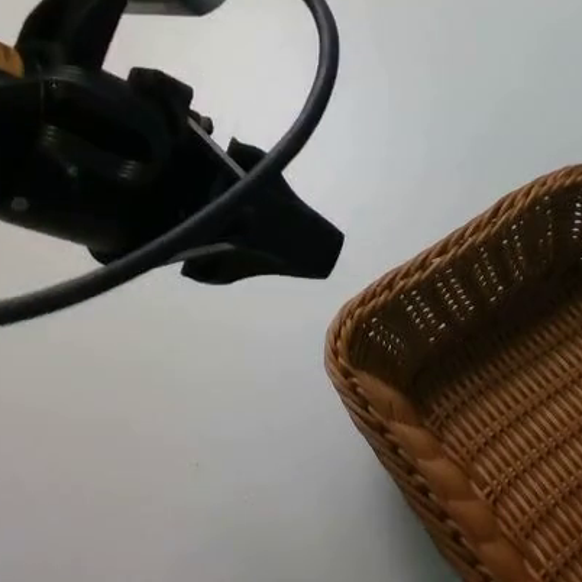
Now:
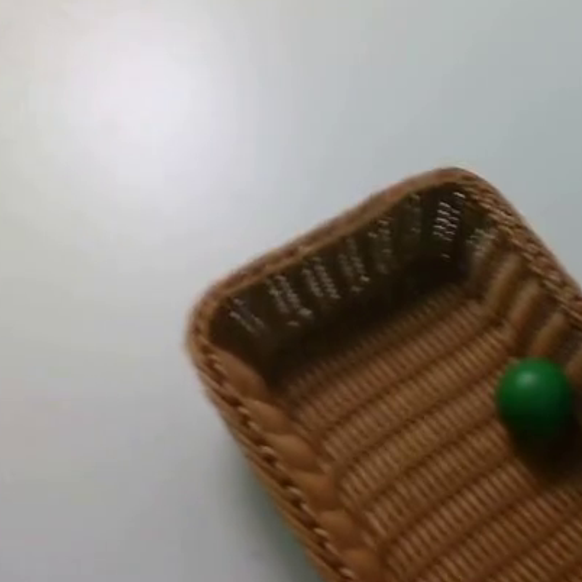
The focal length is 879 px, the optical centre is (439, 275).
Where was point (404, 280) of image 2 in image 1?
[544, 288]
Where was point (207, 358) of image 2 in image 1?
[349, 382]
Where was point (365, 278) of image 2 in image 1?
[501, 288]
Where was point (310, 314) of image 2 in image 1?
[449, 330]
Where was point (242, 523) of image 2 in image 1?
[394, 554]
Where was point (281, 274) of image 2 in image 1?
[414, 288]
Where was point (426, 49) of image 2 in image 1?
[548, 40]
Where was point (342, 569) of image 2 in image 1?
out of view
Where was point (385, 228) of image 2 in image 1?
[517, 233]
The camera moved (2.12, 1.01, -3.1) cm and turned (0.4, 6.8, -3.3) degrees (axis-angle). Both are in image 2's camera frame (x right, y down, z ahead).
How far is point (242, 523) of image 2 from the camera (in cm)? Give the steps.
Match in image 1: (394, 554)
Lens distortion: small
Corrected for the turn = (394, 554) rotated by (-0.4, -6.8, 3.3) degrees = (272, 559)
Shift in y = 559 - 523 = 36 px
Pixels from centre = 559 - 275 = 284 px
Depth = (focal length * move down - pixels from centre * move ahead) / shift = (879 * 1.01 - 284 * (-3.1)) / 36 = (887.79 - (-880.4)) / 36 = 1768.19 / 36 = 49.1 cm
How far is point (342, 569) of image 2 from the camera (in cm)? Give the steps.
Match in image 1: out of view, so can't triangulate
Depth by eye: about 42.3 cm
